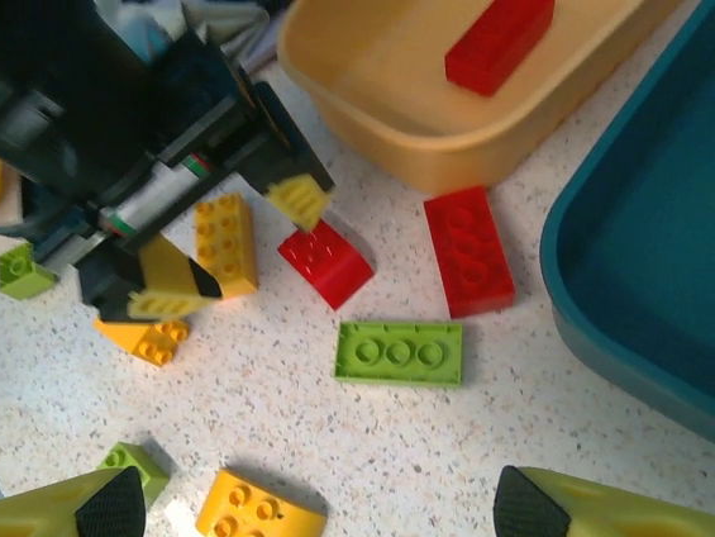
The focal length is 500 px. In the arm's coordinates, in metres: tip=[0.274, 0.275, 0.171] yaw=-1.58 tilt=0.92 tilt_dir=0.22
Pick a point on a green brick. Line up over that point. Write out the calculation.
Green brick: at (379, 353)
Where the gripper would land: (416, 515)
Error right in the picture: about -0.010 m
Error up in the picture: about 0.078 m
Picture right, in the arm's axes = (cos(yaw), sin(yaw)) = (cos(-1.58), sin(-1.58)) = (-0.009, -1.000)
Picture up, in the arm's axes = (-sin(yaw), cos(yaw)) = (1.000, -0.009)
Move = error right * picture right + error up * picture up = -0.010 * (-0.009, -1.000) + 0.078 * (1.000, -0.009) = (0.078, 0.009) m
Goal = tip + move = (0.274, 0.275) + (0.078, 0.009) = (0.352, 0.284) m
Distance to move = sqrt(0.078^2 + 0.009^2) = 0.079 m
Lined up before the move (within 0.02 m)? 0.079 >= 0.02, so no
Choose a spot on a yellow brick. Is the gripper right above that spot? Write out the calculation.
Yellow brick: at (224, 231)
Where the gripper would land: (416, 515)
Error right in the picture: about -0.099 m
Error up in the picture: about 0.163 m
Picture right, in the arm's axes = (cos(yaw), sin(yaw)) = (cos(-1.58), sin(-1.58)) = (-0.009, -1.000)
Picture up, in the arm's axes = (-sin(yaw), cos(yaw)) = (1.000, -0.009)
Move = error right * picture right + error up * picture up = -0.099 * (-0.009, -1.000) + 0.163 * (1.000, -0.009) = (0.164, 0.098) m
Goal = tip + move = (0.274, 0.275) + (0.164, 0.098) = (0.438, 0.373) m
Distance to move = sqrt(0.164^2 + 0.098^2) = 0.191 m
Lined up (within 0.02 m)? 0.191 >= 0.02, so no
